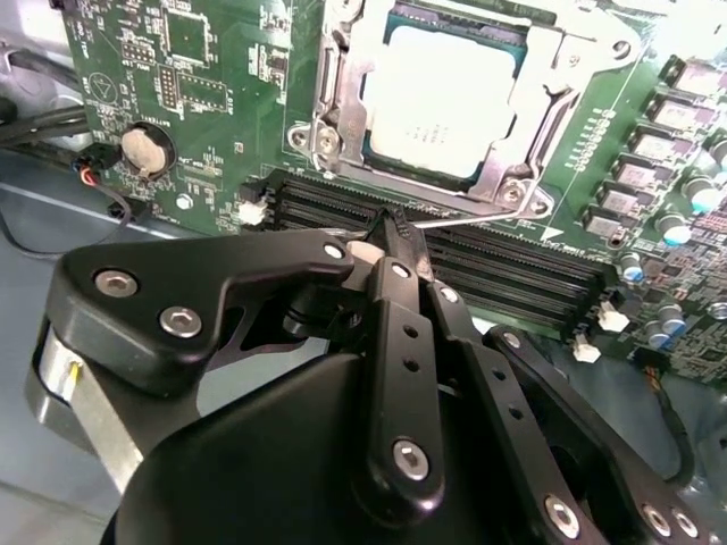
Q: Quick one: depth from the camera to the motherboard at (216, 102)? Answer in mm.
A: Roughly 175mm
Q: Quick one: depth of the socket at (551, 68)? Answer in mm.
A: Roughly 134mm
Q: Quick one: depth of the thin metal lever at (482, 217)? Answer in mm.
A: Roughly 174mm
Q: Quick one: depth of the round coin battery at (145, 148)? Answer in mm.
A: Roughly 189mm
